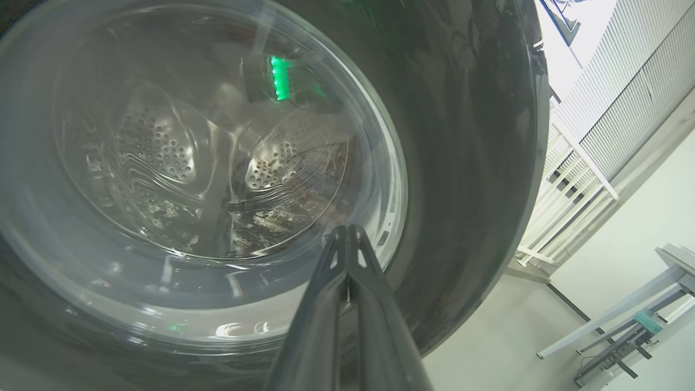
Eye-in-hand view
Taking depth into account, point <577, 156> and point <581, 183> are 0.8 ft apart.
The picture puts point <581, 183> at a depth of 5.7 ft.
In this image, the depth of point <577, 156> is roughly 5.3 ft.
